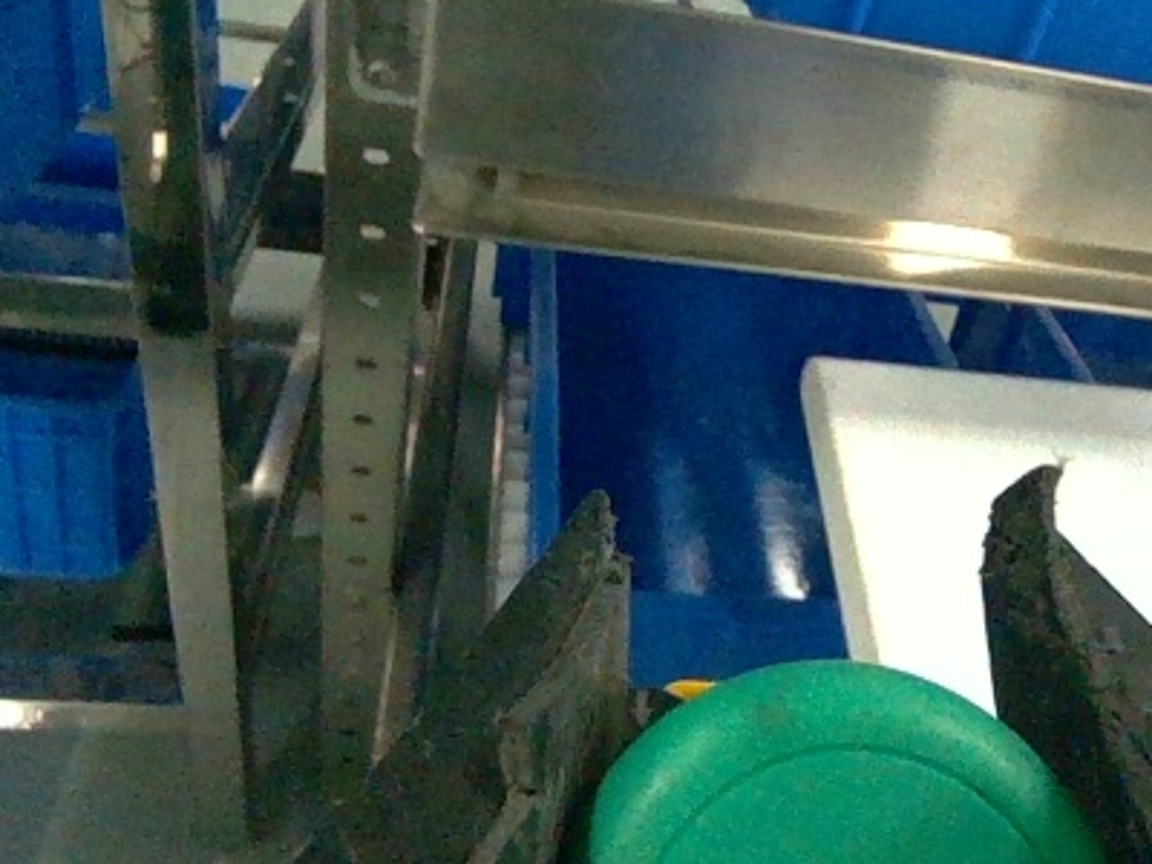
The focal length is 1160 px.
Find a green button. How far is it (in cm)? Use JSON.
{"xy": [833, 822], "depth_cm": 7.2}
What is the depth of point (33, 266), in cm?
55.2
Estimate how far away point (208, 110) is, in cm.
51.4
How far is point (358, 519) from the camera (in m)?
0.752
